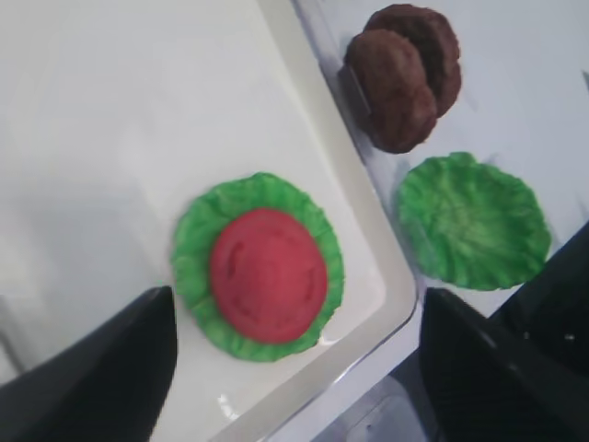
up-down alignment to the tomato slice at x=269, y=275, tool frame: Down by 62 millimetres.
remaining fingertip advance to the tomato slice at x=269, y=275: 119 millimetres.
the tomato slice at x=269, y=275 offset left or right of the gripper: Left by 15 millimetres.
